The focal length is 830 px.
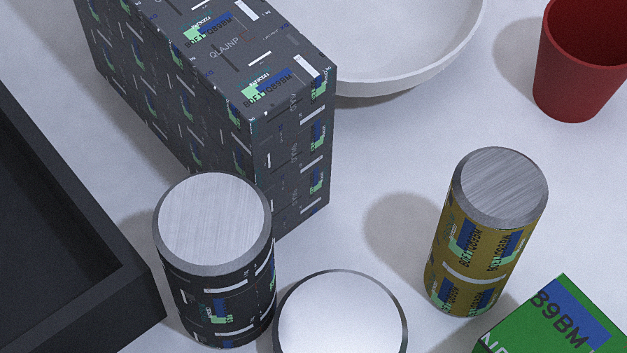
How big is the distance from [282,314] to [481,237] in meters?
0.138

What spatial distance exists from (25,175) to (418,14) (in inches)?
13.16

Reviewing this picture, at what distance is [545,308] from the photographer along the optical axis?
0.480 meters

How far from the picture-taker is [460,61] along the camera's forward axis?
0.670 meters

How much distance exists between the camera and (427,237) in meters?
0.587

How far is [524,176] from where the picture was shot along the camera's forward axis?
45.7 cm

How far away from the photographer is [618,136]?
0.634 m

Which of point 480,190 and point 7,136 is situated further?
point 7,136

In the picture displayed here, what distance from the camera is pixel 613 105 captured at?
64.9cm

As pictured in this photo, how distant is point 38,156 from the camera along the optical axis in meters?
0.530

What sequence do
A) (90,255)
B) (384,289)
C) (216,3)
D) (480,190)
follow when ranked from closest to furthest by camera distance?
(480,190), (216,3), (384,289), (90,255)

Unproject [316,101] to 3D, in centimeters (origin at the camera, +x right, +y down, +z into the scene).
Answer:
(0.2, -4.3, 47.9)

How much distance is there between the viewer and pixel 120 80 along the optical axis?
24.37 inches

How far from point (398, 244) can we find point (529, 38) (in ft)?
0.733

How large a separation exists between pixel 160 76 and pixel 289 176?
104 millimetres

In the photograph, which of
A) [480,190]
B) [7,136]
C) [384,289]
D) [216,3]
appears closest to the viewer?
[480,190]

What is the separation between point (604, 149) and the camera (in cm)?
62.7

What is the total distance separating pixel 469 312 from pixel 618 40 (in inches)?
9.45

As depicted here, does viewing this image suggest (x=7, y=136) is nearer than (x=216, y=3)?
No

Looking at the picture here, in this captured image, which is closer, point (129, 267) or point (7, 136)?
point (129, 267)

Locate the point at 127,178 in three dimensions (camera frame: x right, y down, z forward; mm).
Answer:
(-136, 1, 609)

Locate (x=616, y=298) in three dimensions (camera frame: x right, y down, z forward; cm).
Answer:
(20.6, 8.3, 56.4)

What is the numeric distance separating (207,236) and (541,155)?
0.292 m
